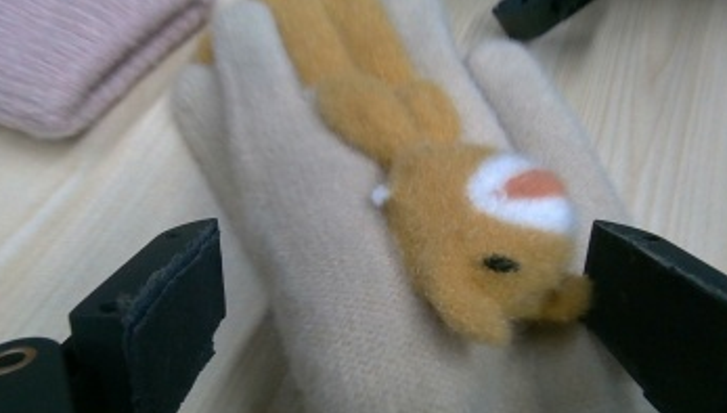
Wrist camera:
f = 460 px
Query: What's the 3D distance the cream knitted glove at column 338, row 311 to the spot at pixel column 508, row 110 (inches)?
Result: 3.2 in.
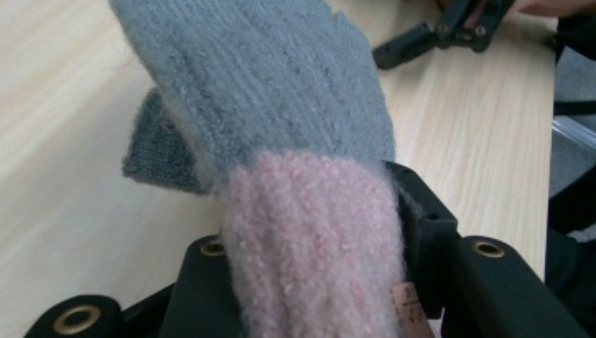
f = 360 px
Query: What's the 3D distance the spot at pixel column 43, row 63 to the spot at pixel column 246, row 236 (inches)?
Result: 7.7 in.
